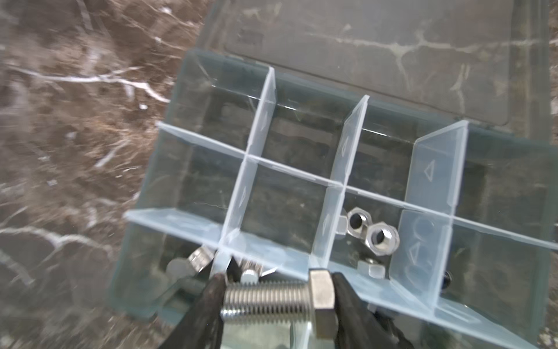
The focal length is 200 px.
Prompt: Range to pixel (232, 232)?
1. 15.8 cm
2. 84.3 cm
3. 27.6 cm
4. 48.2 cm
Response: 1. 15.8 cm

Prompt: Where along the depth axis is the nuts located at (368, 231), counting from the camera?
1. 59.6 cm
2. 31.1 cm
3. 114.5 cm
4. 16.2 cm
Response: 4. 16.2 cm

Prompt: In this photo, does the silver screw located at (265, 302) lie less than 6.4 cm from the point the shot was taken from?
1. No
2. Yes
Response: 1. No

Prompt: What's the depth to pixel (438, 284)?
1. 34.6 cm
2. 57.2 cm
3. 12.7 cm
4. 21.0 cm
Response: 3. 12.7 cm

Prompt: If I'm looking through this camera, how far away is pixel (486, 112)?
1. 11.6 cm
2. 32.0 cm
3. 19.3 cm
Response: 3. 19.3 cm

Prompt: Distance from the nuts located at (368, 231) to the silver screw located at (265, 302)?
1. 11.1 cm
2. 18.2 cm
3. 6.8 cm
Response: 1. 11.1 cm

